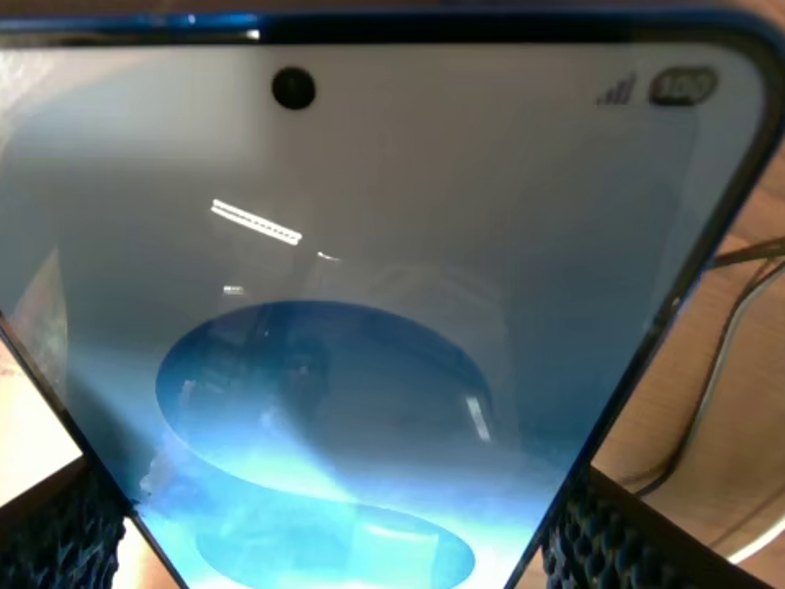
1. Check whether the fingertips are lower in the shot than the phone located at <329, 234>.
yes
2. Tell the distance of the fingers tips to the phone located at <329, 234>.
5.5 cm
